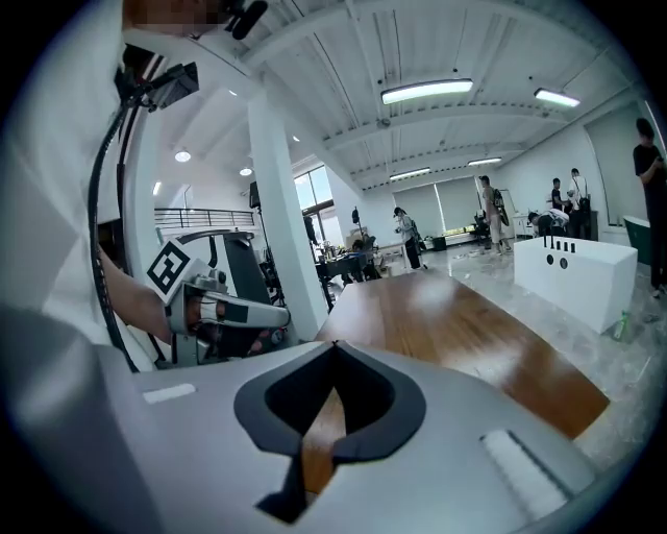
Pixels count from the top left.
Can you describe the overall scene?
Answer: This is a wide view of a bright, white-walled indoor space with a high ceiling, where several people stand in the background. A grey gripper fills the bottom of the view in front of a brown wooden surface, and an arm at the left reaches into another handheld device. A white block-shaped piece of furniture stands on the shiny floor to the right.
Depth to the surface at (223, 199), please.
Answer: 5.64 metres.
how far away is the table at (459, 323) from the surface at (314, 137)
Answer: 2.72 metres.
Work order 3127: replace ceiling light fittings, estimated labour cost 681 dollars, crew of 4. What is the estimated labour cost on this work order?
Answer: 681 dollars
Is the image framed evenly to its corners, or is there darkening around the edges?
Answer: The corners are dark, with the rounded border typical of a fisheye lens.
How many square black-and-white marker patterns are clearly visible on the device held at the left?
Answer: One black-and-white marker pattern is clearly visible there.
